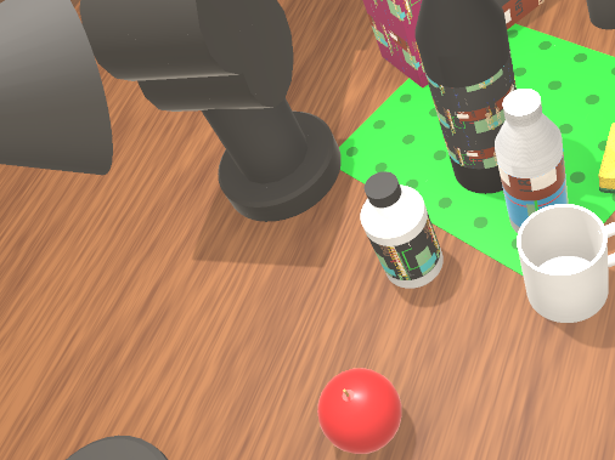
(1) What is the distance between the camera and the mug at pixel (569, 250)? Use a full sentence.
Solution: Judging by eye, the mug at pixel (569, 250) is 64.8 cm from the camera.
(2) What is the distance between the camera and the spot at pixel (508, 117)? Use a full sentence.
Solution: Judging by eye, the spot at pixel (508, 117) is 58.0 cm from the camera.
(3) What is the distance between the camera and the bottle at pixel (400, 232)? Use a full sentence.
Solution: Judging by eye, the bottle at pixel (400, 232) is 63.1 cm from the camera.
(4) What is the distance between the camera and the spot at pixel (523, 130)? Use a full sentence.
Solution: Judging by eye, the spot at pixel (523, 130) is 58.5 cm from the camera.
(5) What is the distance between the camera and the spot at pixel (393, 3)? Use a full sentence.
Solution: Judging by eye, the spot at pixel (393, 3) is 76.7 cm from the camera.
